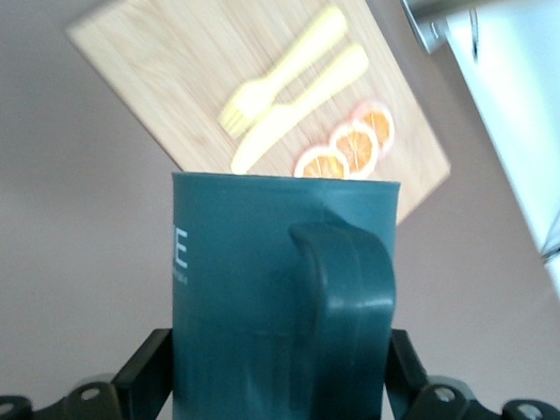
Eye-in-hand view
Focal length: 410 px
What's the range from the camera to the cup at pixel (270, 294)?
10.6 cm
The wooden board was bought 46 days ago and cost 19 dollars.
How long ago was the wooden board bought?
46 days ago
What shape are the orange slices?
They are round.
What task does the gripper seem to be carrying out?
It seems to be holding or picking up a dark teal mug.
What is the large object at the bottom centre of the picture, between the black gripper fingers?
A dark teal mug
